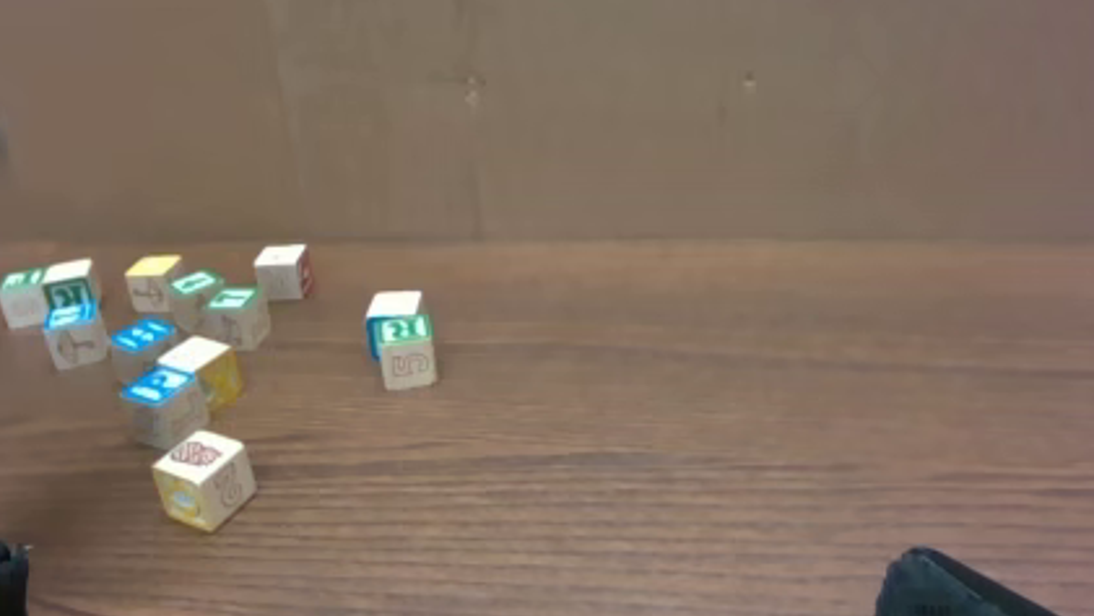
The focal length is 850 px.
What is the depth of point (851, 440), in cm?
39.6
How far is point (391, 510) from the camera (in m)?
0.38
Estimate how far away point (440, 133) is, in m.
0.63
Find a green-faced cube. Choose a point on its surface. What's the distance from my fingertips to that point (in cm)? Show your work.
Where the fingertips would meet: at (476, 590), depth ≈ 9.5 cm
Green-faced cube: at (409, 331), depth ≈ 47.1 cm
Forward = object depth − fingertip depth = 47.1 − 9.5 = 37.6 cm
Right of the fingertips ≈ -3.8 cm
Down from the fingertips ≈ -0.6 cm
Total distance = √(forward² + right² + down²) = √(37.6² + (-3.8)² + (-0.6)²) = 37.8 cm
